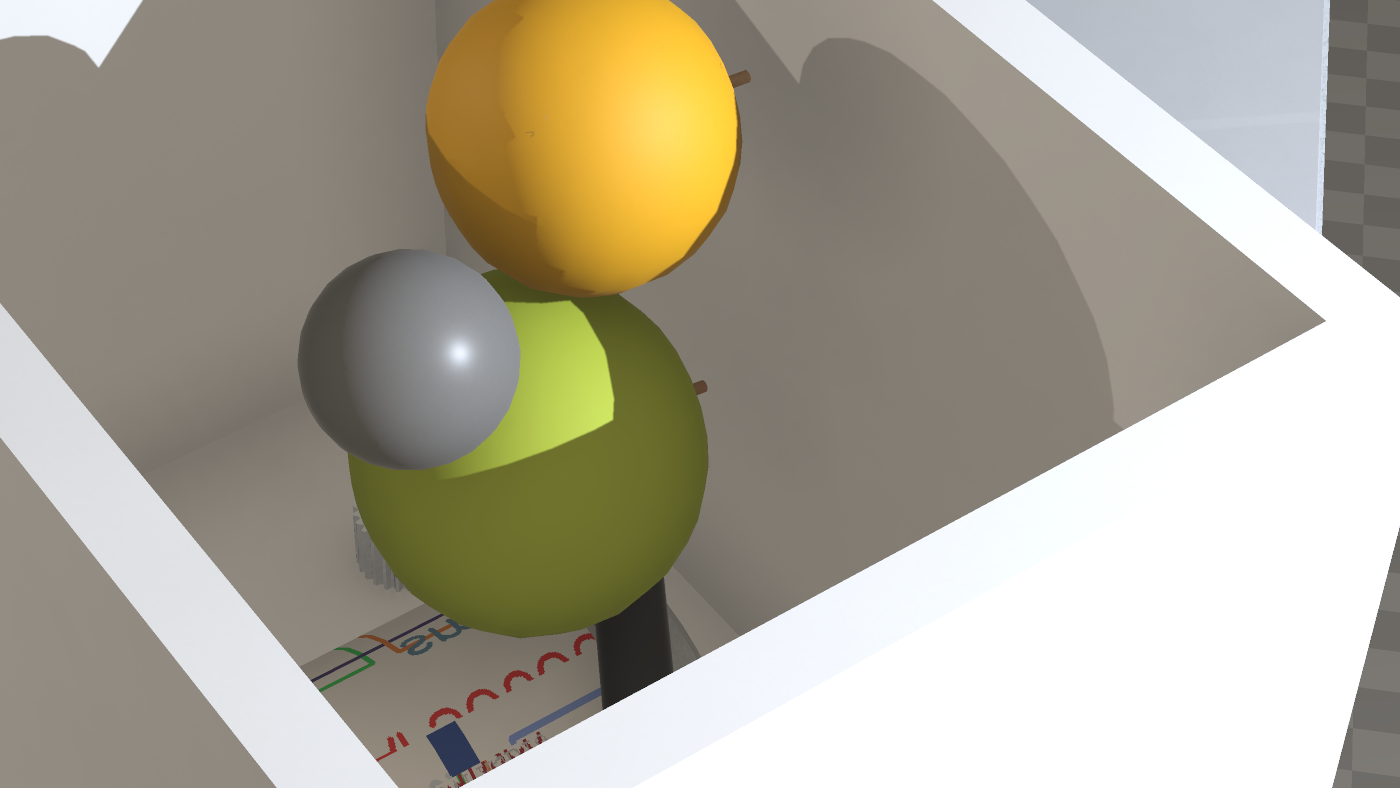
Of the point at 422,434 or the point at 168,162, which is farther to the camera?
the point at 168,162

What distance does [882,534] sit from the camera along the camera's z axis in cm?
67.3

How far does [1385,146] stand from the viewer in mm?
2033

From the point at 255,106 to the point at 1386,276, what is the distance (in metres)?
1.32

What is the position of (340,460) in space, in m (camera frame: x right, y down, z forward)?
(-0.088, 0.016, 0.791)

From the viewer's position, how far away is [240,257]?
2.496 feet

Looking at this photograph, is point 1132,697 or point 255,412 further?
point 255,412

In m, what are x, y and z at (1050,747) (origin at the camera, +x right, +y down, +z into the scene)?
(0.056, 0.057, 0.517)

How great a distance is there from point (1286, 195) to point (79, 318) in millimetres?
332

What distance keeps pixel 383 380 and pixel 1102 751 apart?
139 millimetres

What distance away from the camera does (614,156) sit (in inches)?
22.58

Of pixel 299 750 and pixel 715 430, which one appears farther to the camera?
pixel 715 430

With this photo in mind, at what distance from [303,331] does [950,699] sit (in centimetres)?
14.9

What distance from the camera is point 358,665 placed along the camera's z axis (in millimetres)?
650

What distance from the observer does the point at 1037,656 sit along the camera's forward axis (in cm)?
49.6

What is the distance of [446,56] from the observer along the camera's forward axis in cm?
59.4

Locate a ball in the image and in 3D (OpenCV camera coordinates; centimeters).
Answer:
(408, 359), at (-5.1, -0.6, 55.9)

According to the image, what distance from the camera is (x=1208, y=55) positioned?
91.6 centimetres
